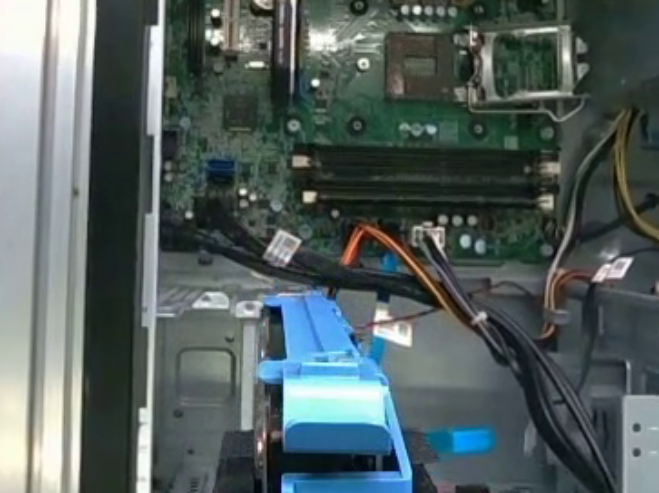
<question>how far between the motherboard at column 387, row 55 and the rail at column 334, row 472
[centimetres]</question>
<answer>35</answer>
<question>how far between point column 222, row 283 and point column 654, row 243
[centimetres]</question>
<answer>26</answer>
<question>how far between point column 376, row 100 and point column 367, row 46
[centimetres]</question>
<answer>3</answer>
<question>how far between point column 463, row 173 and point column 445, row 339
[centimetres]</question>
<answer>10</answer>
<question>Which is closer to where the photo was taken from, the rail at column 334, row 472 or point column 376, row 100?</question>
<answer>rail at column 334, row 472</answer>
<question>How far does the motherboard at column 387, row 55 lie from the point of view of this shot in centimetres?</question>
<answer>44</answer>
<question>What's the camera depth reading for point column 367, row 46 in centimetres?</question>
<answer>44</answer>
